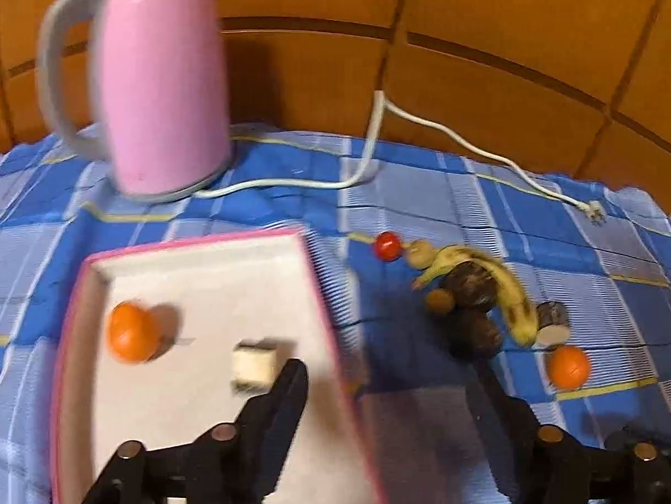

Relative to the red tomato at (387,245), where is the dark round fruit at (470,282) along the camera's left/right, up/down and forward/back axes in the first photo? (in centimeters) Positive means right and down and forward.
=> [6.9, 3.2, -1.4]
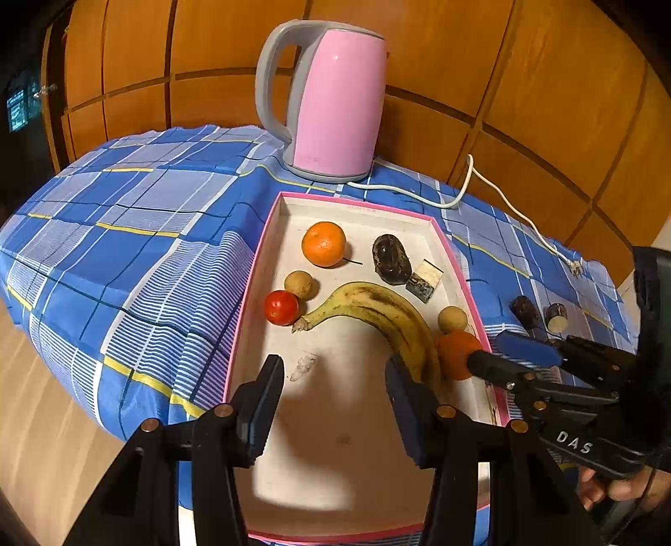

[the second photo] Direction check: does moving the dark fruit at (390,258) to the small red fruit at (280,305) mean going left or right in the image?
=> left
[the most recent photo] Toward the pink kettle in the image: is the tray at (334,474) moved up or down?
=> up
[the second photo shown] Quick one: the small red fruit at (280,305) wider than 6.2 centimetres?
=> no
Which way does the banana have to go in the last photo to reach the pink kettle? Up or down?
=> up
